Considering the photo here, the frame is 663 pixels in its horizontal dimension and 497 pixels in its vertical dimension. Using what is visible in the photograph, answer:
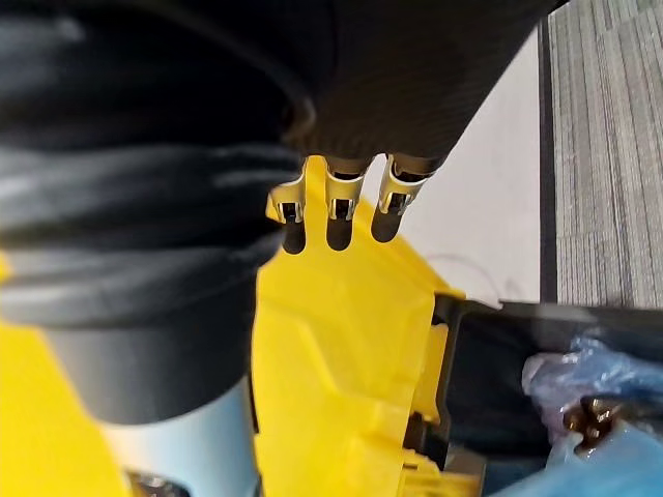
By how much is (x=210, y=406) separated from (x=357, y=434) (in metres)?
0.233

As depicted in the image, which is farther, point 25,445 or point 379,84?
point 25,445

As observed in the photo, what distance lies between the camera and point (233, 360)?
0.210 feet

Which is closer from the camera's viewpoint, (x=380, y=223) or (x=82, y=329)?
(x=82, y=329)

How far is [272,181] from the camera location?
0.201 feet

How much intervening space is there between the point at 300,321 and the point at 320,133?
179mm

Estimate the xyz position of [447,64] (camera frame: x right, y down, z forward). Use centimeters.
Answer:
(2.5, -4.0, 6.3)

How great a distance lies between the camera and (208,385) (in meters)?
0.061

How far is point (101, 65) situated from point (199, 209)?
2.2cm

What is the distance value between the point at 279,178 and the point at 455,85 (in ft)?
0.147

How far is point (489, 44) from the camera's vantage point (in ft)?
0.193

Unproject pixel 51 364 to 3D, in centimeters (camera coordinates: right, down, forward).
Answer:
(-13.9, 5.3, 15.9)

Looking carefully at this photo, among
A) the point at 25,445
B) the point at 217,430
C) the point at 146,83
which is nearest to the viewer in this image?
the point at 146,83

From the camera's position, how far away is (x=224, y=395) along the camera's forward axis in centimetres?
6.3

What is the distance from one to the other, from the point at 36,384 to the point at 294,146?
0.185m

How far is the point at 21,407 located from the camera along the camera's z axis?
152 mm

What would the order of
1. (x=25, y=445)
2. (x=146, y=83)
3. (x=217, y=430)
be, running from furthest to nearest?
(x=25, y=445)
(x=217, y=430)
(x=146, y=83)

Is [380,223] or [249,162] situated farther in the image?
[380,223]

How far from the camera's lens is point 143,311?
0.051 meters

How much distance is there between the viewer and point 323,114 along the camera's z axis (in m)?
0.071

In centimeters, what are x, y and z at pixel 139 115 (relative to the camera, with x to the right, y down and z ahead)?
(-2.5, -2.0, 4.3)

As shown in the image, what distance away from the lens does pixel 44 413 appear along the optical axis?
0.157 m

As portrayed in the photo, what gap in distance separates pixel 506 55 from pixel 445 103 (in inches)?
0.55
